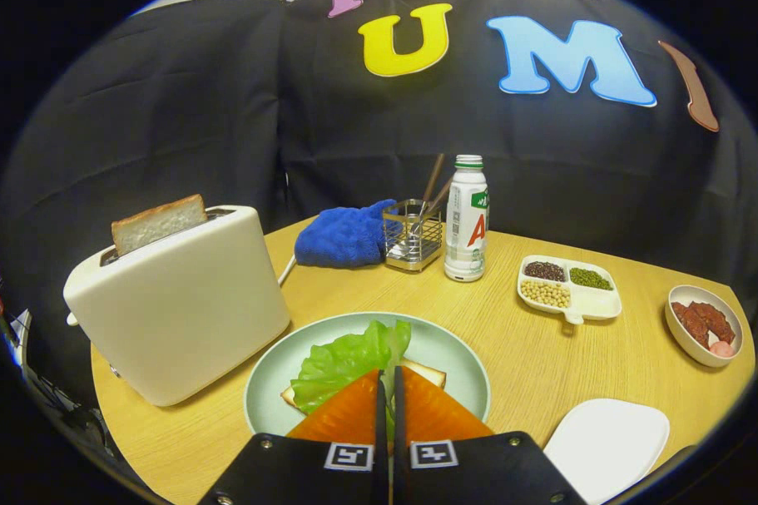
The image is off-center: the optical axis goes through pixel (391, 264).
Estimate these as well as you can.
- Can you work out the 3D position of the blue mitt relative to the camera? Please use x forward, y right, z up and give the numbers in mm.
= 453, -83, 53
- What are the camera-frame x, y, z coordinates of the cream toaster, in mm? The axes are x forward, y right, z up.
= 178, -177, -46
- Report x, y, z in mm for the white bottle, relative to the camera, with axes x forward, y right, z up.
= 359, 102, 69
